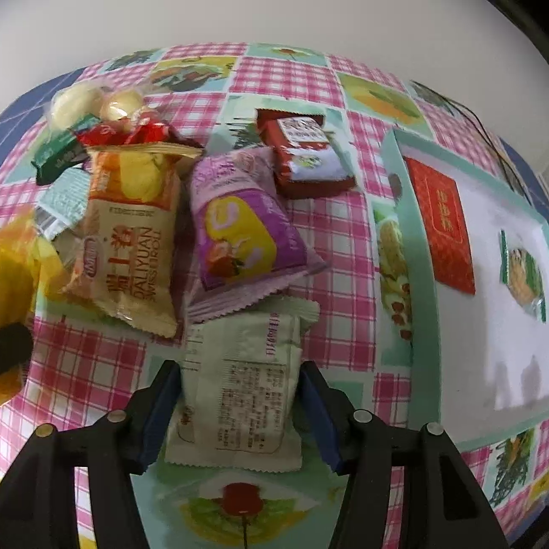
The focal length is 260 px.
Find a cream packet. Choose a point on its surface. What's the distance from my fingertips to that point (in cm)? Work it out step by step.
Where the fingertips would meet: pixel (238, 369), depth ≈ 12.9 cm
Cream packet: pixel (240, 370), depth ≈ 10.8 cm
Ahead = object depth - fingertip depth = 10.8 - 12.9 = -2.1 cm
Right of the fingertips ≈ 0.0 cm
Down from the fingertips ≈ -0.5 cm
Total distance = √(ahead² + right² + down²) = √((-2.1)² + 0.0² + (-0.5)²) = 2.2 cm
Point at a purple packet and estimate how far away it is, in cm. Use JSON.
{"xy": [251, 252], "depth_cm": 10.9}
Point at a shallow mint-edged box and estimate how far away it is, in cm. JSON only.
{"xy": [425, 397], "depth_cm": 10.0}
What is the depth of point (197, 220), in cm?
12.1
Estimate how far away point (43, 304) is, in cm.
13.9
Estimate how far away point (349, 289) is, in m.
0.140
